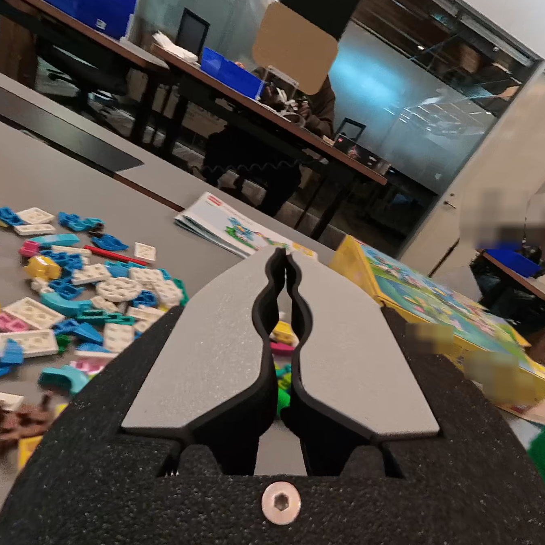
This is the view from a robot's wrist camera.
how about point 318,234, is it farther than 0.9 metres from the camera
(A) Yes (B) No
A
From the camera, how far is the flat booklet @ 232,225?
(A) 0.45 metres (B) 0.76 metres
A
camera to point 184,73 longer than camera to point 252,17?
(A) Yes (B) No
B
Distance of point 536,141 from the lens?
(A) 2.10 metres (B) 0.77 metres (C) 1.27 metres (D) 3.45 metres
D
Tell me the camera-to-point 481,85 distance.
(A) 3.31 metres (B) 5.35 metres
A
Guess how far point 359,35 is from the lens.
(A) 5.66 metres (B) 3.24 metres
B
